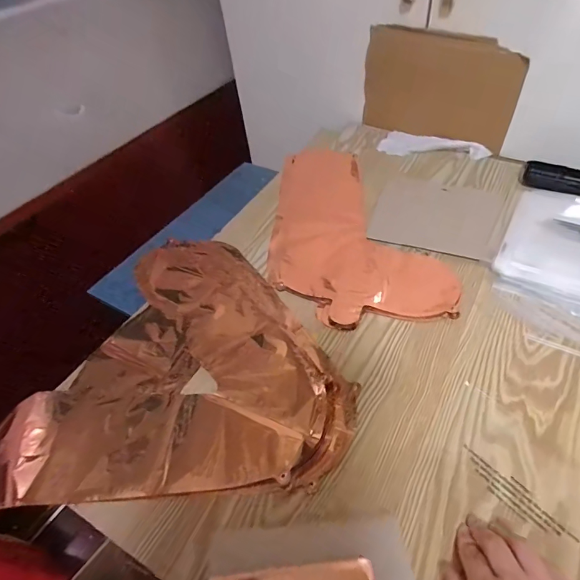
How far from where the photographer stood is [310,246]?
60.6cm

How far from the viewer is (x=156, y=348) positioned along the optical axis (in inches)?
19.95

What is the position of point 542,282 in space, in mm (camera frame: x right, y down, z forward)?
(343, -10, 517)

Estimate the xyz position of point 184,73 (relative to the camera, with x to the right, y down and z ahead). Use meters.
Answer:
(-0.313, -0.652, 1.238)

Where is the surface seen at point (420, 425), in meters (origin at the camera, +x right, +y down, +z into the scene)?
(0.139, 0.144, 0.410)

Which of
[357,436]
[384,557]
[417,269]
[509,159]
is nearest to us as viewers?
[384,557]

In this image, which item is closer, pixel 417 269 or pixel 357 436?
pixel 357 436

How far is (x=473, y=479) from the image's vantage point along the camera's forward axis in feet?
1.211

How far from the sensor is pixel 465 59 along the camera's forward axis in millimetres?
675

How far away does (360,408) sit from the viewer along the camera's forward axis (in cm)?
42.6

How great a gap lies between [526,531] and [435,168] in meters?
0.583

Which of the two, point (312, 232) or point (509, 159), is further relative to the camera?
point (509, 159)

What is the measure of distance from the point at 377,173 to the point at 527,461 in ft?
1.695

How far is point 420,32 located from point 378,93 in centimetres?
12.8

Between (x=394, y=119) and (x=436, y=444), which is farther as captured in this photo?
(x=394, y=119)

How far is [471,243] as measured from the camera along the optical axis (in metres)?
0.586

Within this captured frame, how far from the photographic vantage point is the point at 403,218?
642 millimetres

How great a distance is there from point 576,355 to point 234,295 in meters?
0.435

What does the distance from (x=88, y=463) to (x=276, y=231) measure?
1.315 feet

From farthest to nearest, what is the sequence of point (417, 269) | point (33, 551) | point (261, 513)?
1. point (33, 551)
2. point (417, 269)
3. point (261, 513)

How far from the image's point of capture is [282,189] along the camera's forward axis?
71.8 centimetres

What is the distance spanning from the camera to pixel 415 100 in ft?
2.510

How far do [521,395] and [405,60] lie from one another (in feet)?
2.041
